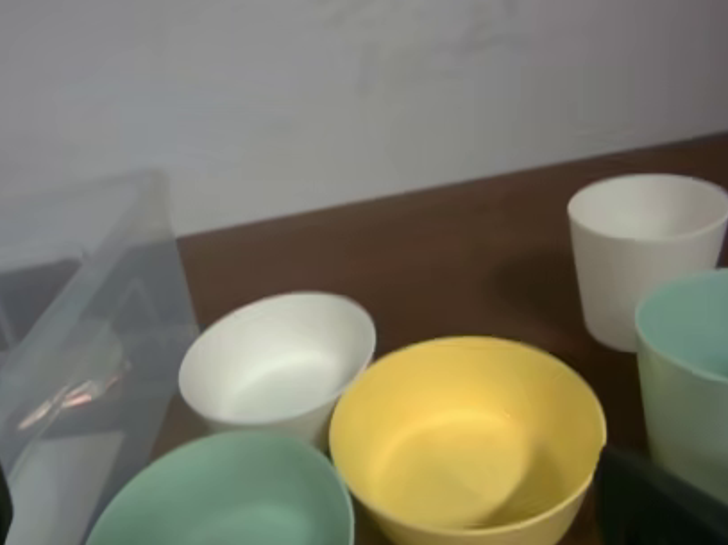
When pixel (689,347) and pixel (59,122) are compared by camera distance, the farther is pixel (59,122).
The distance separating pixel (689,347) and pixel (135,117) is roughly 51.3 centimeters.
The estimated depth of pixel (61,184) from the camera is 60.2 centimeters.
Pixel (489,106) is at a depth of 58.0 centimeters.
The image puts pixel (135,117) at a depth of 56.9 centimeters.
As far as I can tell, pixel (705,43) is 55.9 centimeters from the camera.
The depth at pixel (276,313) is 38.9 centimeters.
